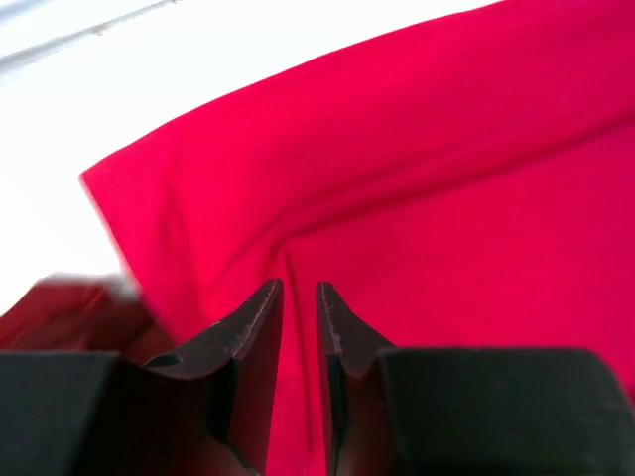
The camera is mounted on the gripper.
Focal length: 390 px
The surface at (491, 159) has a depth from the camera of 24.1 cm.
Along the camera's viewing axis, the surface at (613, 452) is 2.9 cm out.
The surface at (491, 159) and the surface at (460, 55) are 6.6 cm apart.
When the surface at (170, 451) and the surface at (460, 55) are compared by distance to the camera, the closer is the surface at (170, 451).
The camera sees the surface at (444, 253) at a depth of 25.1 cm.
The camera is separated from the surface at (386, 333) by 25.8 cm.
